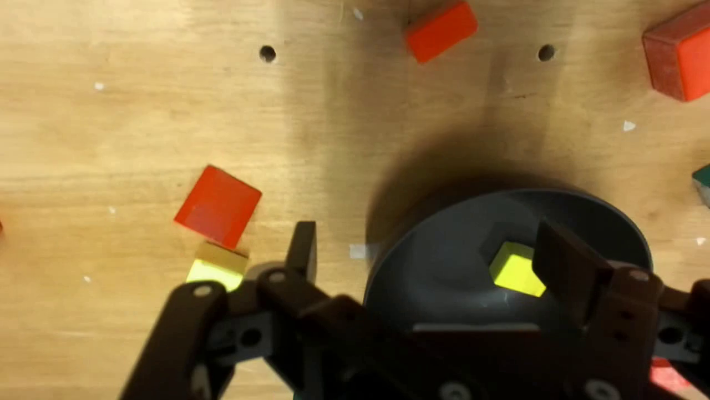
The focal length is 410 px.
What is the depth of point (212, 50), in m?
0.230
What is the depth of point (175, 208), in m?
0.283
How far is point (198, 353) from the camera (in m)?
0.085
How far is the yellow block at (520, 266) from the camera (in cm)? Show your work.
Physical size ≈ 3.2 cm
Opposite edges: (514, 290), (526, 246)
Apparent size = √((526 − 514)² + (290 − 246)²) = 46 px
Distance from the camera = focal length × physical size ÷ apparent size = 410 × 3.2 ÷ 46 = 28.5 cm
